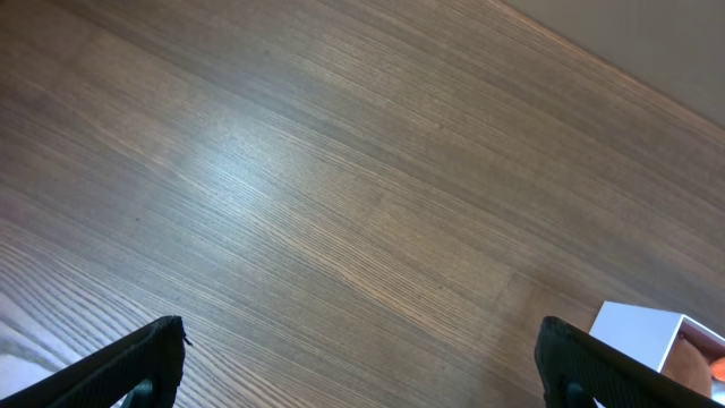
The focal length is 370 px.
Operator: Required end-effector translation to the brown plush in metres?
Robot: 0.275 metres to the right, 0.189 metres down and 0.147 metres forward.
